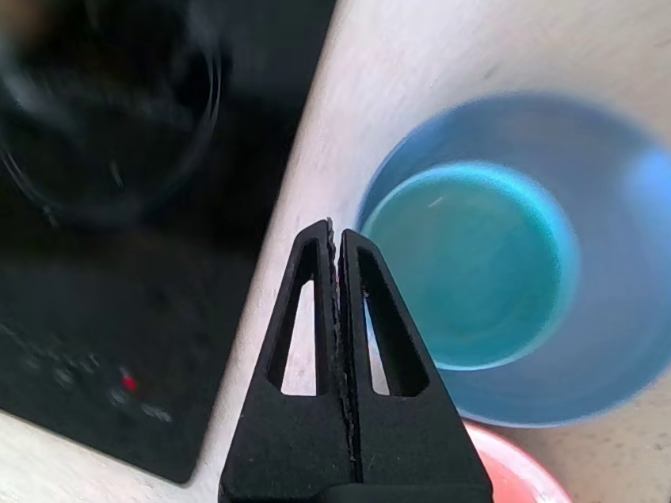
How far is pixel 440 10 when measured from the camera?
368 millimetres

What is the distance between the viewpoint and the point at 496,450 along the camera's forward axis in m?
0.322

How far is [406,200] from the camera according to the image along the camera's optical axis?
0.319 m

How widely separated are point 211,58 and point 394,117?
14.0 centimetres

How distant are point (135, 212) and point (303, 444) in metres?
0.324

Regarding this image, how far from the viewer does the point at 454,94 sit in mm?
360

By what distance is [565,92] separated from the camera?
35.6 centimetres

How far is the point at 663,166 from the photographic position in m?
0.335

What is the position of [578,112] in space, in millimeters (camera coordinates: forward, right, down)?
(346, 153, -88)

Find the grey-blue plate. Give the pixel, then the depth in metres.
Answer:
(643,250), 0.337 metres

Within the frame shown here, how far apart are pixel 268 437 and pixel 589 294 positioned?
311 mm

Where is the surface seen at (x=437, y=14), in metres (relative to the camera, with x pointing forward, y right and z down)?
(0.368, 0.069, -0.164)

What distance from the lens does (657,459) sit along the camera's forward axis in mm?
334

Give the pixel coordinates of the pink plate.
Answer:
[517, 495]

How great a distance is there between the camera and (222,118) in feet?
1.205

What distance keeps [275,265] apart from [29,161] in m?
0.209

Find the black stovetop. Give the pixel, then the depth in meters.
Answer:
(89, 289), 0.363 meters

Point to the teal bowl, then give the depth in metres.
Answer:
(472, 266), 0.330 metres

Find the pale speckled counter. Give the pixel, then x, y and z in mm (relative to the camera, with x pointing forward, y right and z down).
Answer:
(453, 43), at (365, 79, -142)
